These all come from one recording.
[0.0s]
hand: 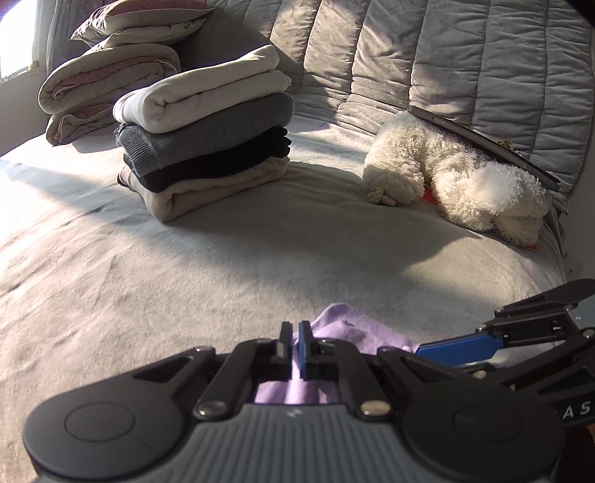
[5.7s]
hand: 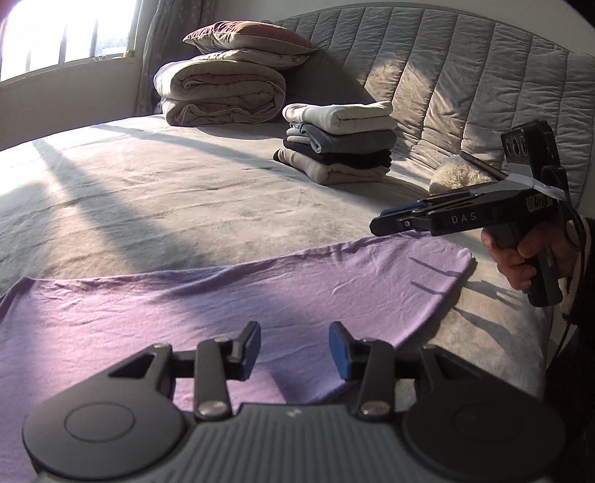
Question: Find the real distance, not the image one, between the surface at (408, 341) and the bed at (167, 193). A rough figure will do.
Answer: 363 mm.

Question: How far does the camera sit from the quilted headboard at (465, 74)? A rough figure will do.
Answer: 602 mm.

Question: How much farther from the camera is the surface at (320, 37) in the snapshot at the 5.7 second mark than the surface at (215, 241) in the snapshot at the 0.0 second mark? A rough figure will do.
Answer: 732 mm.

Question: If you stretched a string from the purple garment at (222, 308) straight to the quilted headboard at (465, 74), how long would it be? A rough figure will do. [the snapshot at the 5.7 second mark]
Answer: 951 mm.

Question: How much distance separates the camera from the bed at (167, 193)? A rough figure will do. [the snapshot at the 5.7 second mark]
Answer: 371 mm.

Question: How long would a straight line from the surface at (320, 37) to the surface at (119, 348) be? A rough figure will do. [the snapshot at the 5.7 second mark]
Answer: 1403 mm.

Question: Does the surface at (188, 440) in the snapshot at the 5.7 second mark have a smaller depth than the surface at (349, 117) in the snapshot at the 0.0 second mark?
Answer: Yep.

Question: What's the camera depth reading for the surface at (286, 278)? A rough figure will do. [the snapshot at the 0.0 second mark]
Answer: 221 mm.

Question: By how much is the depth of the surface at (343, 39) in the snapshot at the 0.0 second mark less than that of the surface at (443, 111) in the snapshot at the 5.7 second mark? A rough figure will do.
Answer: 190 mm.

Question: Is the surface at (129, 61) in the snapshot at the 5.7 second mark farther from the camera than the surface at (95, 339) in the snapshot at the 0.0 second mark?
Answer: Yep.

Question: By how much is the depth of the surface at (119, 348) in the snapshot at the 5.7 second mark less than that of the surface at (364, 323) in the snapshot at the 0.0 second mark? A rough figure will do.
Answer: 37 mm.

